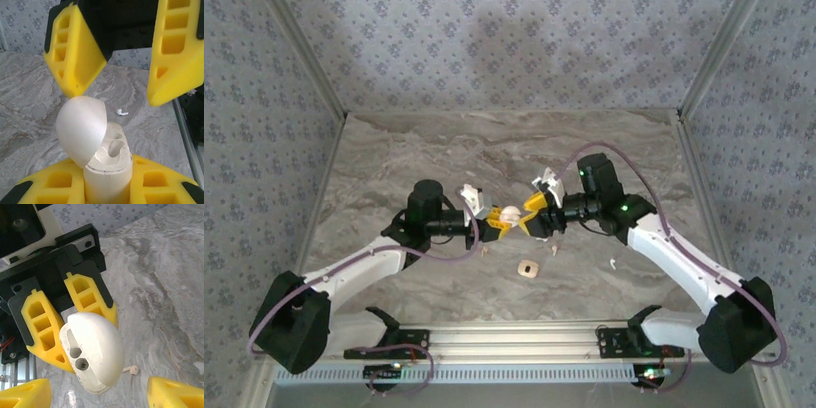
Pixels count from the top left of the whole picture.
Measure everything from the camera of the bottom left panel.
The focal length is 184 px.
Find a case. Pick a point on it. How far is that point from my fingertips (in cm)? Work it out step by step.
Where the fingertips would meet: pixel (99, 386), depth ≈ 9.3 cm
Case: pixel (96, 349), depth ≈ 9.1 cm
Ahead = object depth − fingertip depth = 9.1 − 9.3 = -0.2 cm
Right of the fingertips ≈ -0.1 cm
Down from the fingertips ≈ -1.9 cm
Distance = √(ahead² + right² + down²) = √((-0.2)² + (-0.1)² + (-1.9)²) = 1.9 cm
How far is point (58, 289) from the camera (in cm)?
16.5
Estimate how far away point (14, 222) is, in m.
0.094
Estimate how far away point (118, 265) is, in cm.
51.8
